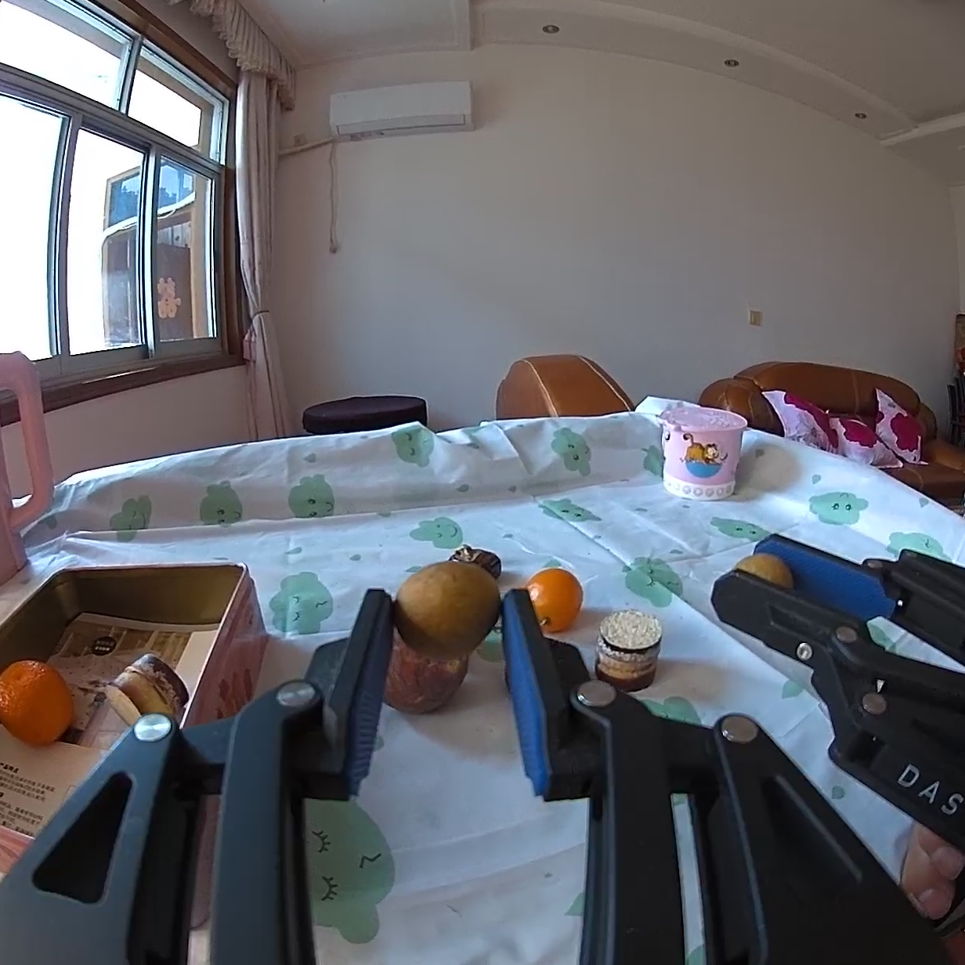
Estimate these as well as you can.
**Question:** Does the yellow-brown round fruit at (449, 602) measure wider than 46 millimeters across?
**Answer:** No

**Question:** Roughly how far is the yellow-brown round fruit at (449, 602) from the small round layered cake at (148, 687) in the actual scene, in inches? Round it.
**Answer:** About 6 inches

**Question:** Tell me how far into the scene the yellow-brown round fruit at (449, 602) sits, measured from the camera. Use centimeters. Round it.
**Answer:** About 11 centimeters

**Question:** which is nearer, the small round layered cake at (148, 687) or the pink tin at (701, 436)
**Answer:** The small round layered cake

